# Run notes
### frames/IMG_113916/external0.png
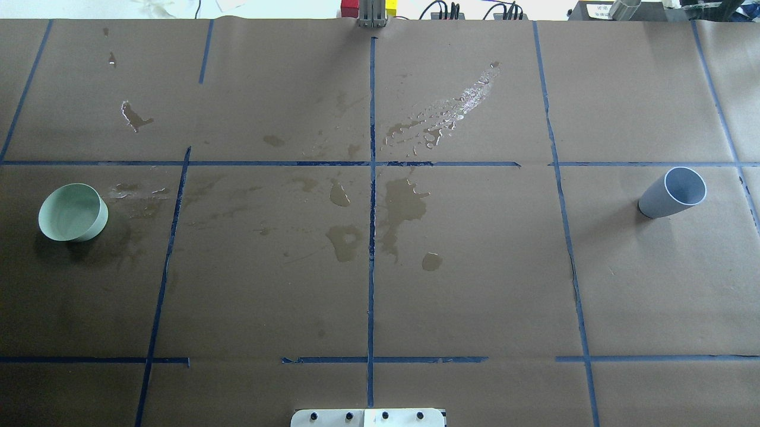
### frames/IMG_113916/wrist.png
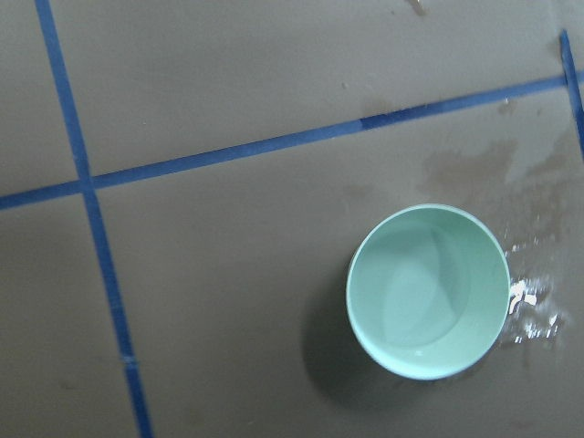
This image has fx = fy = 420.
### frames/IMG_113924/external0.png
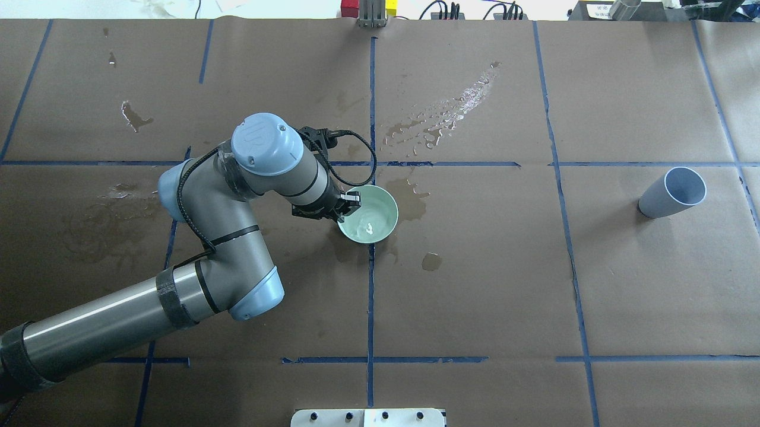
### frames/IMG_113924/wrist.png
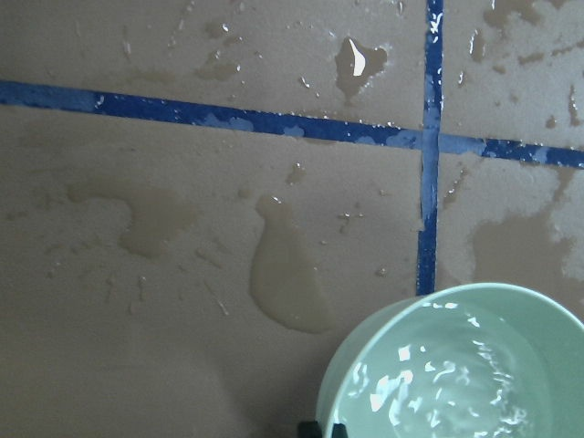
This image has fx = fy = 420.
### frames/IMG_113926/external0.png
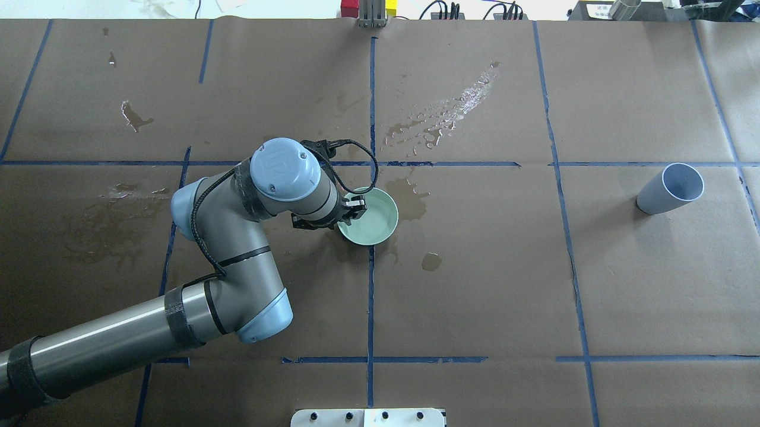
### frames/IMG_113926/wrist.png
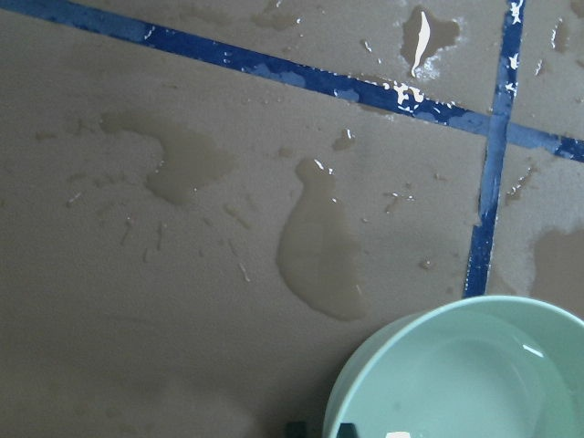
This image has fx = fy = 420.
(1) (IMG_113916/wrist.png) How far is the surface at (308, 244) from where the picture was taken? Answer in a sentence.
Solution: That's 32.9 cm.
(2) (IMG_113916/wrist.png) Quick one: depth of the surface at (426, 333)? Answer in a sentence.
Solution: It's 33.5 cm away.
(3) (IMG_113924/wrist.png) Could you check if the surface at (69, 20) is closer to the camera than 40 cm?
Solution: Yep
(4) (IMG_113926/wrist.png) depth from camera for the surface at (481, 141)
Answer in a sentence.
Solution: The surface at (481, 141) sits about 19.3 cm away.
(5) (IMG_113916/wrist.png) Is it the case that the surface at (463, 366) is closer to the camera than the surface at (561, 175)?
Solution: Yep
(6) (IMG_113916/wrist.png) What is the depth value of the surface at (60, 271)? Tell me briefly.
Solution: 30.8 cm, roughly.
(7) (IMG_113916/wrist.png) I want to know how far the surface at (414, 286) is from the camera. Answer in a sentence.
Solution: Its depth is about 33.5 cm.
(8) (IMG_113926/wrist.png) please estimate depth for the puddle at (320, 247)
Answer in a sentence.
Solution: The depth is 17.7 cm.
